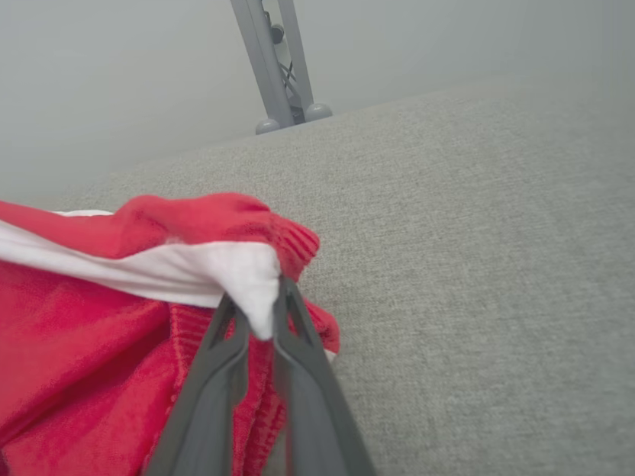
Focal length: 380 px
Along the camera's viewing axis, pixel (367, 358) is 5 inches out.
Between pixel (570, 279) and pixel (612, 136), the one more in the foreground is pixel (570, 279).
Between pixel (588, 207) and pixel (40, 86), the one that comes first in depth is pixel (588, 207).
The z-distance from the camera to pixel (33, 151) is 22 inches.
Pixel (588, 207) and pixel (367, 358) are 4 inches apart.
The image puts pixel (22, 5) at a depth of 17 inches.
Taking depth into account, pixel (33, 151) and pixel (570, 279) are 28 inches apart.
